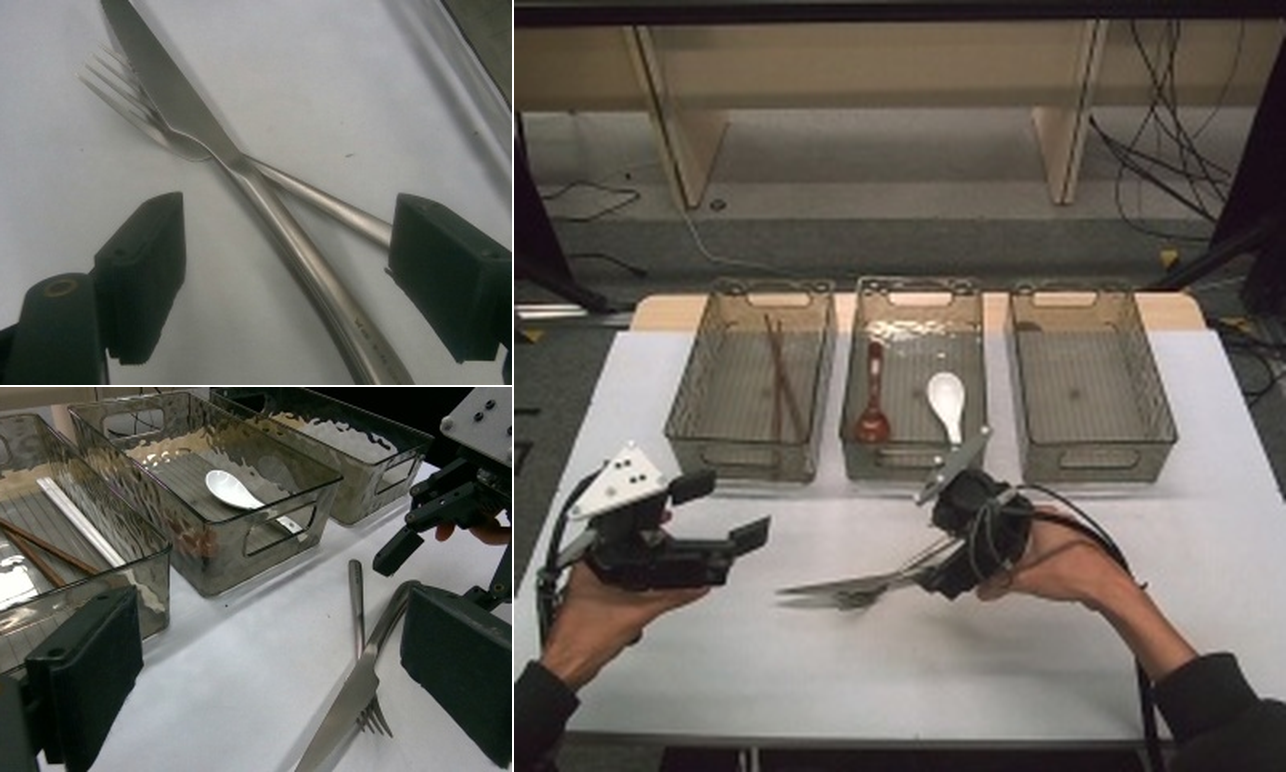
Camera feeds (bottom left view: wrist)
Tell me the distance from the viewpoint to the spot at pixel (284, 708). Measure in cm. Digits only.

23

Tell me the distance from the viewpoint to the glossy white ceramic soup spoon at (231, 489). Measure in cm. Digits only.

39

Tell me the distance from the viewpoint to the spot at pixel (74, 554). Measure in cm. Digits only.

30

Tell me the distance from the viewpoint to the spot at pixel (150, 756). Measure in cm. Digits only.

20

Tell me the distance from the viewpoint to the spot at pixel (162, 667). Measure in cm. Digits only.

24

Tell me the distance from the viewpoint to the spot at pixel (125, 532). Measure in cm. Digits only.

27

